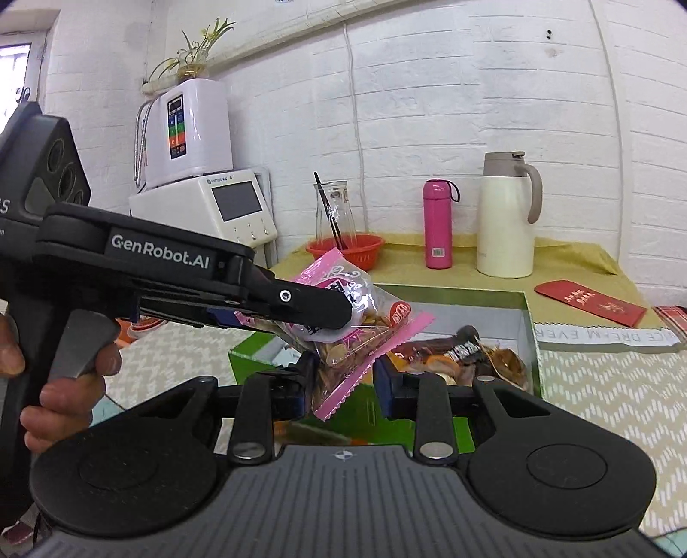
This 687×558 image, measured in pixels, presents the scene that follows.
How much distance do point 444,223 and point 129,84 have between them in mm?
1205

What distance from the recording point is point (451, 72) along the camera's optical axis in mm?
611

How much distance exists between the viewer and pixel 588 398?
241 millimetres

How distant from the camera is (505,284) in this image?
1.877 feet

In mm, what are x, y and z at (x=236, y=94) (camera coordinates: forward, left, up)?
(854, 343, 586)

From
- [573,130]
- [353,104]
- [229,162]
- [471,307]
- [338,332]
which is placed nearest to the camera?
[338,332]

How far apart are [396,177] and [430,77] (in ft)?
0.897

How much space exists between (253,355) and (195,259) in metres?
0.247

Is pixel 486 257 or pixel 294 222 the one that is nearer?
pixel 486 257

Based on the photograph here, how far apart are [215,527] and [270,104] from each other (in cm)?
98.1

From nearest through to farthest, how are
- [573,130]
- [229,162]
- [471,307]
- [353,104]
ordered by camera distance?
[471,307]
[573,130]
[353,104]
[229,162]

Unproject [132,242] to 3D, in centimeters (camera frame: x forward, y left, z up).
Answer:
(8.2, 6.5, 1.1)

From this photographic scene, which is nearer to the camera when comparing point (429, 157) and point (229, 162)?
point (429, 157)

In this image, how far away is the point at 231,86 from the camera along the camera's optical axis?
85.2 centimetres

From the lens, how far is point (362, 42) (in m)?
0.663

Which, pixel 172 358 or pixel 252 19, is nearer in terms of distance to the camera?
pixel 172 358

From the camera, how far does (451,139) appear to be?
67.1cm

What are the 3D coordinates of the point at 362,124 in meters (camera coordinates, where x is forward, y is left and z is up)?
(0.746, -0.044, 0.392)

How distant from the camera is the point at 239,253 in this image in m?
0.106

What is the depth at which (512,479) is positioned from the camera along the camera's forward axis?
4.2 cm

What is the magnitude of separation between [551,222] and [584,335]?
38.6cm

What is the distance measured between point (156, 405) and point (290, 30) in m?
0.956

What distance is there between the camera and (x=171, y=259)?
91mm
